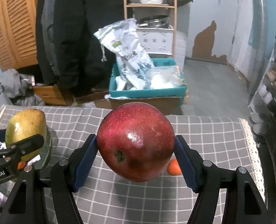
Between the big red apple at (136,141) and point (107,201), how far is it?
26.8 cm
How far away does point (139,60) sit from the point where this was shot?
63.2 cm
At what distance from the camera does the big red apple at (136,141) appear?
9.2 cm
Give the depth of point (153,130) relative to the camera.
9.7 cm
